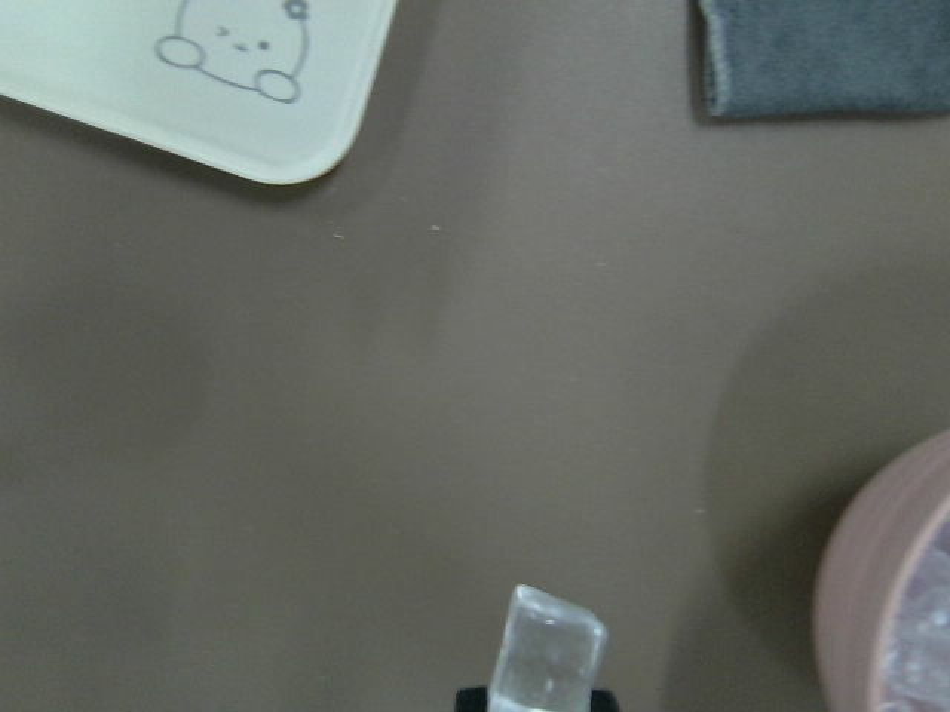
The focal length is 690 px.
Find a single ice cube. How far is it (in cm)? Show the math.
Location: (552, 653)
Edge pixels: (500, 646), (598, 670)
Apparent span = √((598 − 500)² + (670 − 646)²) = 101 px
Actual span ≈ 2.1 cm
Distance from the camera = focal length × actual span ÷ apparent span = 690 × 2.1 ÷ 101 = 14.3 cm
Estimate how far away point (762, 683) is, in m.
0.321
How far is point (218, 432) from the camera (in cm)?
29.7
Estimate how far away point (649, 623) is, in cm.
31.6
